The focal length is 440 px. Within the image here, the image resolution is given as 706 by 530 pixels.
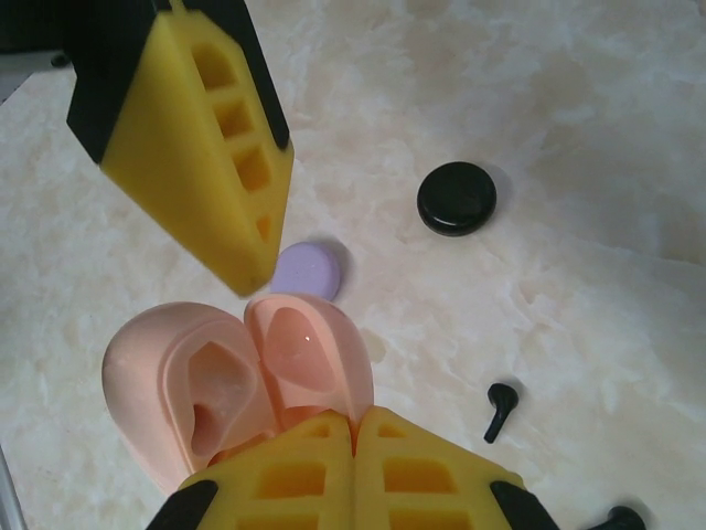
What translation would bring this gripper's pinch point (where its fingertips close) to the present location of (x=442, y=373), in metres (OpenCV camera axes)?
(0.053, 0.027, 0.165)

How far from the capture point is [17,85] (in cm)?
50.7

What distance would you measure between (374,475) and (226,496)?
2.1 cm

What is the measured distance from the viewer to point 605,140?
0.268m

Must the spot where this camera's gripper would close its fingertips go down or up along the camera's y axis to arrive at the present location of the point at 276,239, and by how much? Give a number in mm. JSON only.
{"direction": "up", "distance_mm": 43}

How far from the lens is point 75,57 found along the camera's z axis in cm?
9.1

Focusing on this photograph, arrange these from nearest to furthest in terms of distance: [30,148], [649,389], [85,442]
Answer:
[649,389] < [85,442] < [30,148]

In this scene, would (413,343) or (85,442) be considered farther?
(85,442)

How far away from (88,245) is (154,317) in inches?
14.47

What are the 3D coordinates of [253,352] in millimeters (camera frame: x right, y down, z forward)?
(-20, 16, 85)

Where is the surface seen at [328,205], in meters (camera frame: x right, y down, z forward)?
(-0.018, -0.047, 0.319)

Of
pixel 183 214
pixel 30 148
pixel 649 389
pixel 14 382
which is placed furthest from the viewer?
pixel 30 148

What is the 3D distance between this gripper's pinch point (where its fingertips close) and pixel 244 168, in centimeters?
6.7

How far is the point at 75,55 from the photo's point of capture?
0.298 ft

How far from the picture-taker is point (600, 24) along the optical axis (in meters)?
0.292

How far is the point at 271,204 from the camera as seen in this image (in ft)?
0.349

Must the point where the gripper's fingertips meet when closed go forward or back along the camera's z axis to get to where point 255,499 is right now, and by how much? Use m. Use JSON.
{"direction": "back", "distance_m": 0.033}

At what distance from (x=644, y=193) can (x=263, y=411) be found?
260 millimetres

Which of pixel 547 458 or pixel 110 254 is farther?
pixel 110 254

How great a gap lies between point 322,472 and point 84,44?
3.77 inches

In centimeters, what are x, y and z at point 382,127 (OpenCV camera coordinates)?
(2.2, -10.6, 32.4)

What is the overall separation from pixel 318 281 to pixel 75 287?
0.792 ft

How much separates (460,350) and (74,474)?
299 millimetres

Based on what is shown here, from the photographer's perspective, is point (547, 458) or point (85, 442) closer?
point (547, 458)

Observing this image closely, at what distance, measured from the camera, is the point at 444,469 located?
6.9 centimetres

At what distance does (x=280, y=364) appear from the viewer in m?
0.087

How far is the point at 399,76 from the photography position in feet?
1.091
